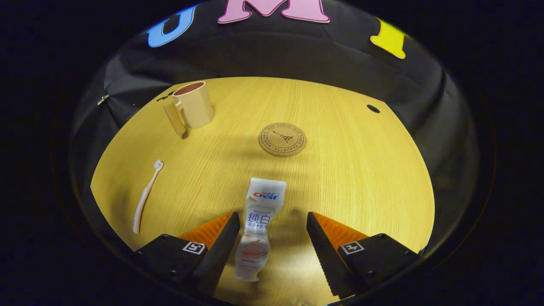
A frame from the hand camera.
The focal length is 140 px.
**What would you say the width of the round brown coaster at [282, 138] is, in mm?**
94 millimeters

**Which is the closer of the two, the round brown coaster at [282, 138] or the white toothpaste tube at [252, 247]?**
the white toothpaste tube

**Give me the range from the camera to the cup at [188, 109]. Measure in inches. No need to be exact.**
9 inches

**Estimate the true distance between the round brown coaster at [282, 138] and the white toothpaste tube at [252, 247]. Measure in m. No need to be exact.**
0.22 meters

